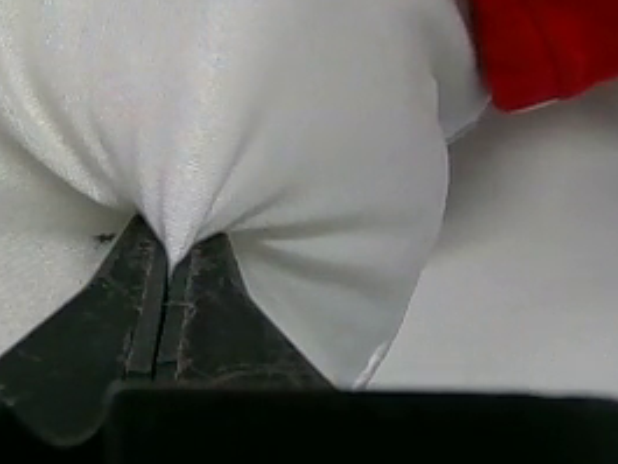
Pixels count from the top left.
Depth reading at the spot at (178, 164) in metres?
The depth is 0.14 metres.
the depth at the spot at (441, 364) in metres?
0.39 metres.
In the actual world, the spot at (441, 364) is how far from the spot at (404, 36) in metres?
My estimate is 0.23 metres.
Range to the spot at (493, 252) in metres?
Approximately 0.40 metres.
